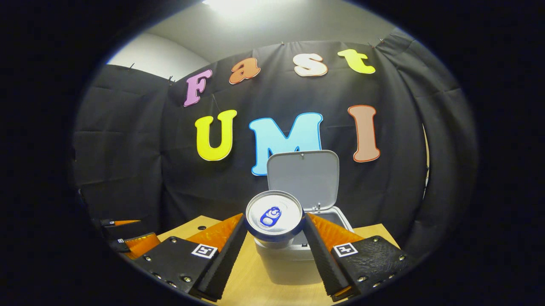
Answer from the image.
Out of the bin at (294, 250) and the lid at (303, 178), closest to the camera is the bin.
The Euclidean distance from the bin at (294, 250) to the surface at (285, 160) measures 23.4 cm.
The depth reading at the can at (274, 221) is 12.5 cm.
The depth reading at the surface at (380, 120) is 47.0 cm.
